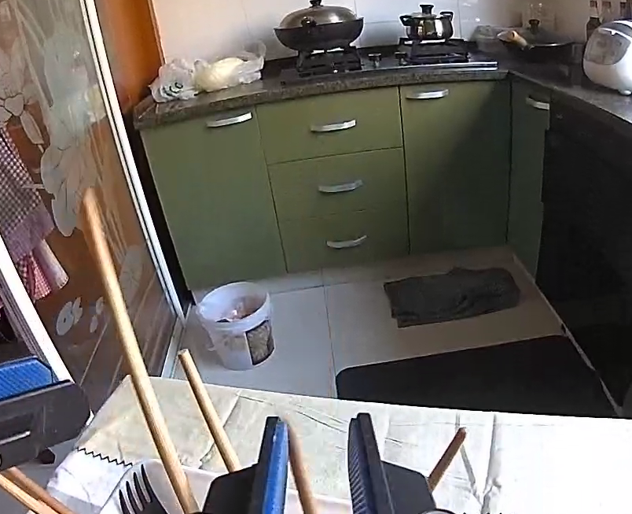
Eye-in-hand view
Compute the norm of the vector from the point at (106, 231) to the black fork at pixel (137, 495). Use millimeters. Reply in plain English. distance from the point at (106, 231) to the black fork at pixel (137, 495) is roughly 1173 millimeters
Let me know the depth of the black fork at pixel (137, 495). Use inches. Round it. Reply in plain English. The distance between the lens and the black fork at pixel (137, 495) is 8 inches.
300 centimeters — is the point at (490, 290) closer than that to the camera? yes
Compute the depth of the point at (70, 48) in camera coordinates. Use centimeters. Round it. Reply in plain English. The point at (70, 48) is at a depth of 113 centimeters.
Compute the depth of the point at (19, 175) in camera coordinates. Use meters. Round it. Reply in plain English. From the lens, the point at (19, 175) is about 0.86 meters away.
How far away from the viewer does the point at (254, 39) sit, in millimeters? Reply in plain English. The point at (254, 39) has a depth from the camera of 1892 millimeters.
